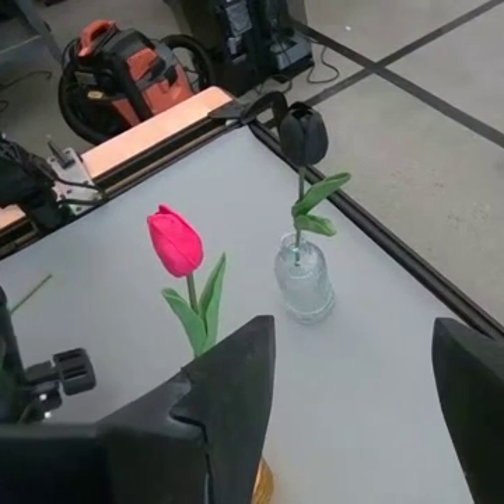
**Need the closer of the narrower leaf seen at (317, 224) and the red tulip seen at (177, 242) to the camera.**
The red tulip.

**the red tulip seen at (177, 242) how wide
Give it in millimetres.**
26 millimetres.

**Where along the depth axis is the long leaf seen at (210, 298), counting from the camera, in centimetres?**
31.2 centimetres.

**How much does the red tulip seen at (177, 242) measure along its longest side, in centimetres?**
4.3 centimetres.

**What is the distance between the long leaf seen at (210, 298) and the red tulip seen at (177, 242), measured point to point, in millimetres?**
53 millimetres.

